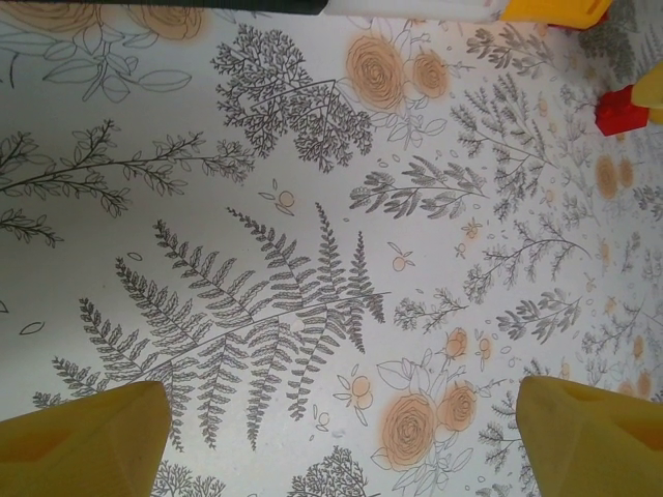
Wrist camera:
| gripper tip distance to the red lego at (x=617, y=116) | 37.3 cm |
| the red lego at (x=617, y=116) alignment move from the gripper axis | right by 23.8 cm, up by 2.5 cm |
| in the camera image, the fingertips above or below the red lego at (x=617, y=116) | below |
